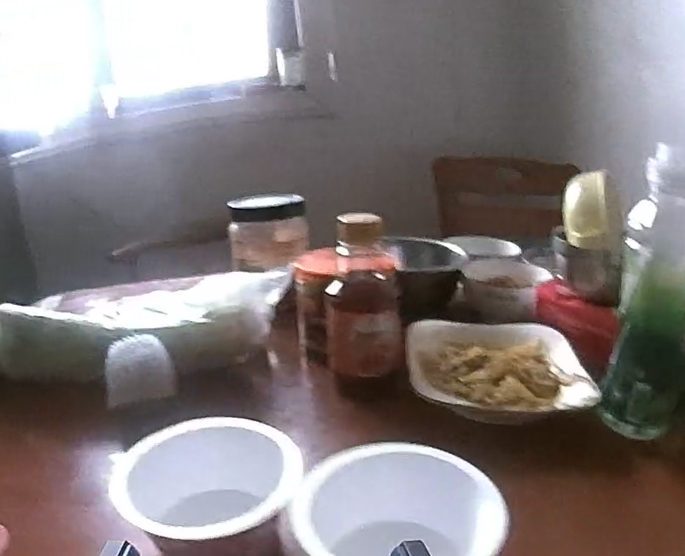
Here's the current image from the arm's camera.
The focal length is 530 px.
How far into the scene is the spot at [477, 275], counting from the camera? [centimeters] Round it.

63 centimeters.

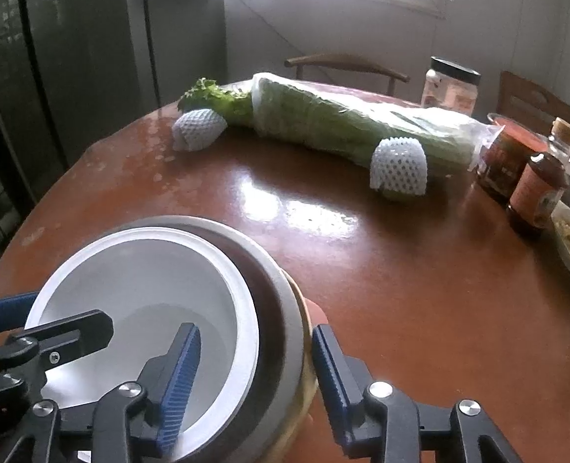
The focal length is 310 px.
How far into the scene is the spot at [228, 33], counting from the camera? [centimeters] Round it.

113 centimeters.

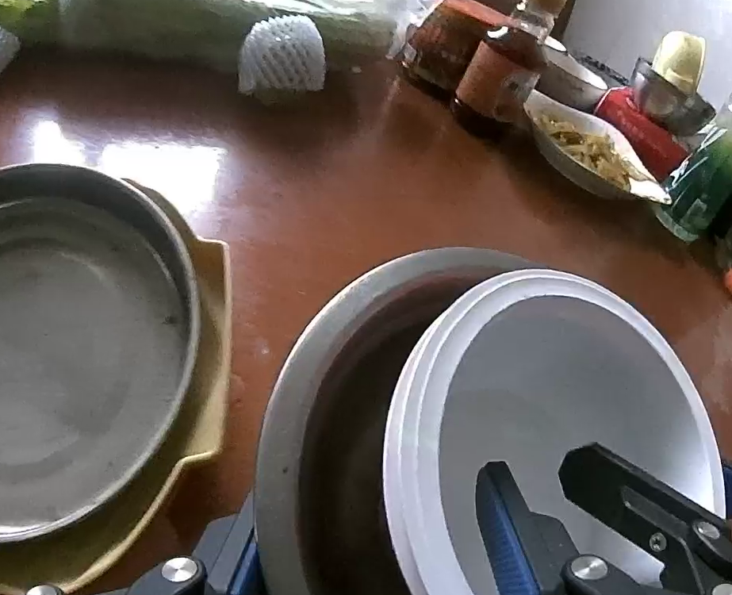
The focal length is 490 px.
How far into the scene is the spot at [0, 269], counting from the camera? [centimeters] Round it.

15 centimeters.

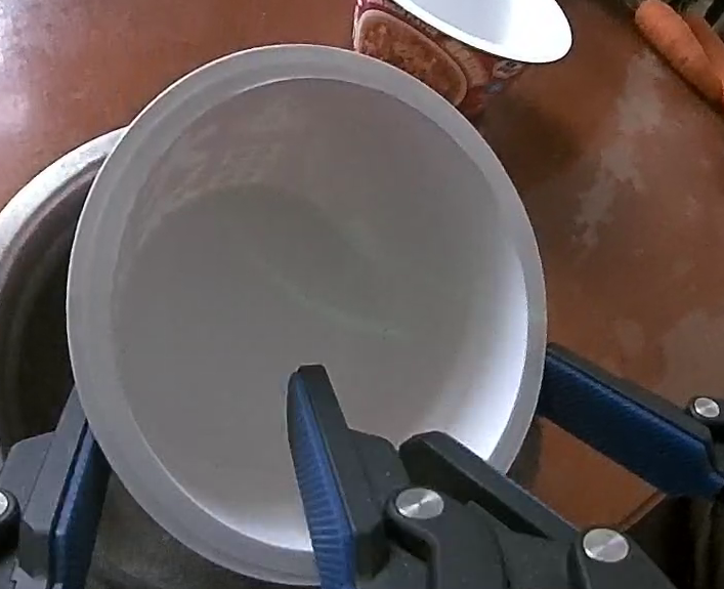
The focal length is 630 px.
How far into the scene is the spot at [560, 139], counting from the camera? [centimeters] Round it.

31 centimeters.

